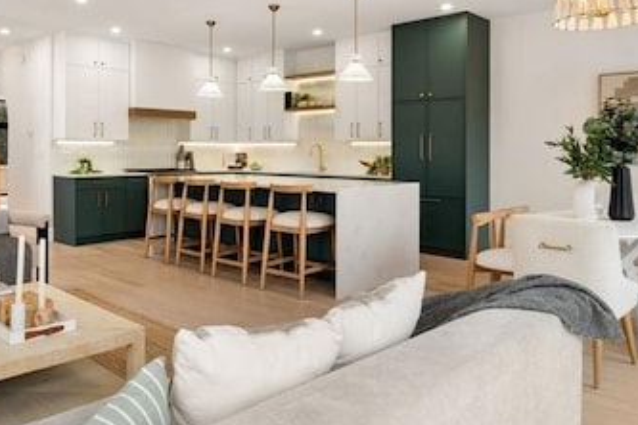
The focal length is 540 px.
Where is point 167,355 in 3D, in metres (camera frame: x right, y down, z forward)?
(-0.90, 0.82, 3.19)

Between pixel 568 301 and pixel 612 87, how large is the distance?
178 inches

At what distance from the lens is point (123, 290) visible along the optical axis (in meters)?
4.44

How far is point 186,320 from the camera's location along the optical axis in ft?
12.2

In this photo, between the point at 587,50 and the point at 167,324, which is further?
the point at 587,50

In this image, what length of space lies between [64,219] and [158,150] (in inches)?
71.1

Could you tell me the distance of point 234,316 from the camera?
3845mm

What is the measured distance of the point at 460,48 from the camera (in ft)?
19.3

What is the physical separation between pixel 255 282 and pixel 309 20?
2.99 meters

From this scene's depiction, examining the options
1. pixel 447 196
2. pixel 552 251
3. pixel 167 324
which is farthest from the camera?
pixel 447 196

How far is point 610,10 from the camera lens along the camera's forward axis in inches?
137

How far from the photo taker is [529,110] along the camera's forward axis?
6142mm

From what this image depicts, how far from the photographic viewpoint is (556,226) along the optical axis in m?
3.06

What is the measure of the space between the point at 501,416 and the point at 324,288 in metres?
3.35

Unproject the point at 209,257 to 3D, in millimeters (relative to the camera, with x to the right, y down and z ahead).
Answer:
(-1151, 447, 5591)

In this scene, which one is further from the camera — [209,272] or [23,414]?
[209,272]

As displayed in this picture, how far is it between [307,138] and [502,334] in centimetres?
646

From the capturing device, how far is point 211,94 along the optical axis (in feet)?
17.5

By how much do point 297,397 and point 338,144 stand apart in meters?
6.62

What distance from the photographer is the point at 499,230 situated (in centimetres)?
433

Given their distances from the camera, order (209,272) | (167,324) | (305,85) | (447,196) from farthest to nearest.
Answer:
(305,85)
(447,196)
(209,272)
(167,324)

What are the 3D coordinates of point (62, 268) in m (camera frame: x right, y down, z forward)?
(-2.53, 0.55, 5.14)

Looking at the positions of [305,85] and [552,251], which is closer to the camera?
[552,251]
